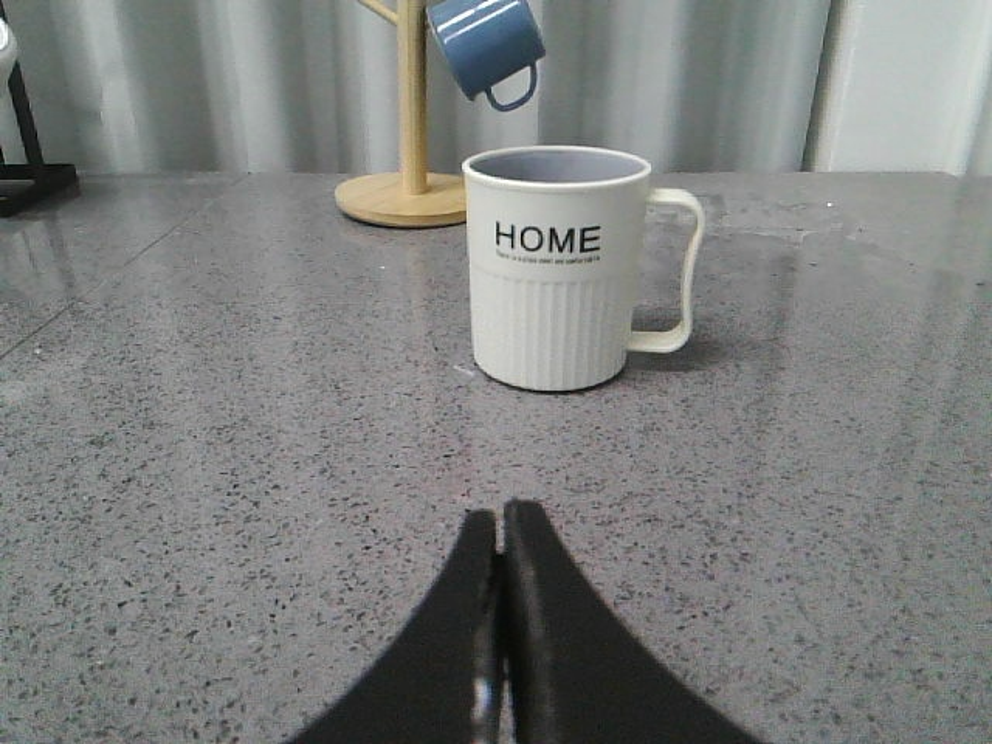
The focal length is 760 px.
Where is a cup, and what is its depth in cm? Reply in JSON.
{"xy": [560, 268], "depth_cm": 31.9}
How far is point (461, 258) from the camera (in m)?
0.522
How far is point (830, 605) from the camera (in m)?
0.234
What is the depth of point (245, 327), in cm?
41.5
